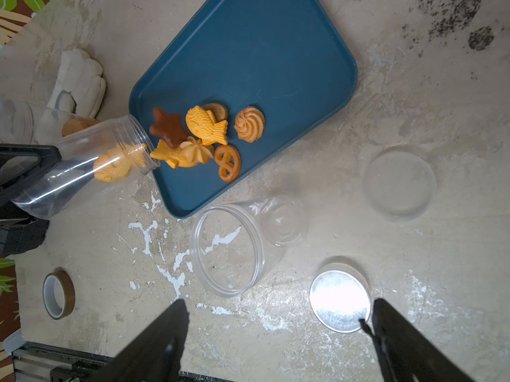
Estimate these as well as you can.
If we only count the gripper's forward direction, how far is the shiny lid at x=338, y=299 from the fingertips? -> It's 97 mm.
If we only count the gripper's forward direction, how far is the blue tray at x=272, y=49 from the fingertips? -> It's 246 mm.
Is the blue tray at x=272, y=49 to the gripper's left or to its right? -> Easy: left.
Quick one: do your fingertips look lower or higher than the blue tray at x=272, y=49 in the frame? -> In the frame, the fingertips appear lower than the blue tray at x=272, y=49.
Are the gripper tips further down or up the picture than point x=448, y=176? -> The gripper tips are further down in the picture.
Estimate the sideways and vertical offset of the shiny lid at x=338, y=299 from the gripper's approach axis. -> It's 65 mm to the right and 116 mm down.
